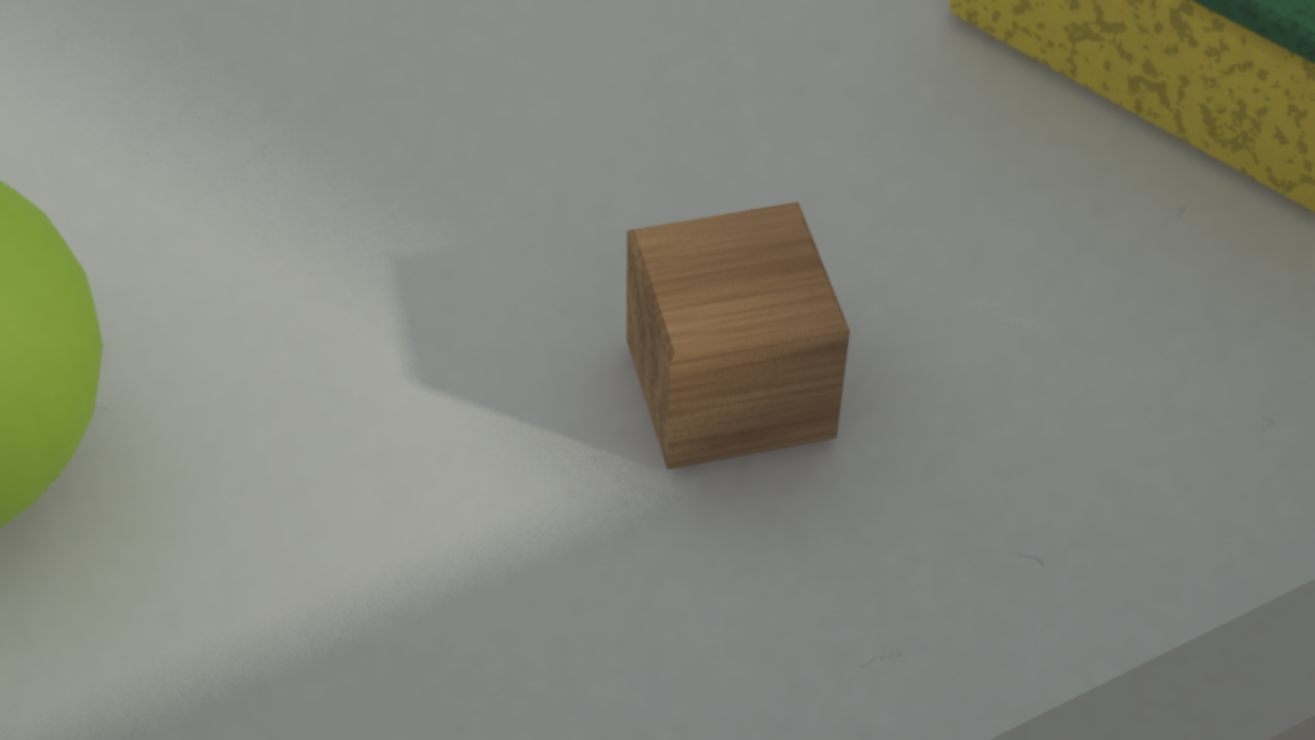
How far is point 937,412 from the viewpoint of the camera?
1.164ft

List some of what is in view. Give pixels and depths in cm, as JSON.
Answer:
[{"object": "block", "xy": [734, 334], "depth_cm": 32.8}]

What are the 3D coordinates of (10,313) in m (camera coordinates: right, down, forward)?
(-0.089, -0.008, 0.305)

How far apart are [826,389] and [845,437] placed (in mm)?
15

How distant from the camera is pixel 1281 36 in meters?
0.365

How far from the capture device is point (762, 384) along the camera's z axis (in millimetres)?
335

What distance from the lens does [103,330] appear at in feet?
1.193

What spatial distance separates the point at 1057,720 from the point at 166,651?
14.6cm

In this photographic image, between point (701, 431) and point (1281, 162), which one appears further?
point (1281, 162)

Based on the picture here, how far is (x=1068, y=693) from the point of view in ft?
1.054

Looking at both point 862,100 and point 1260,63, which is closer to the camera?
point 1260,63

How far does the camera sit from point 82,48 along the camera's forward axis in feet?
1.338

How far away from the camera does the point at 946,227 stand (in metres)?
0.382

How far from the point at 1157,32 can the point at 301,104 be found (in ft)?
0.498

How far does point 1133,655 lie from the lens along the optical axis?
326 mm

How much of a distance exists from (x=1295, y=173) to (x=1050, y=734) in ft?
0.590

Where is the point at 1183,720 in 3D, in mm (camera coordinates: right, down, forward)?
(55, 37, 232)

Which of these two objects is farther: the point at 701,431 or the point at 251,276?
the point at 251,276
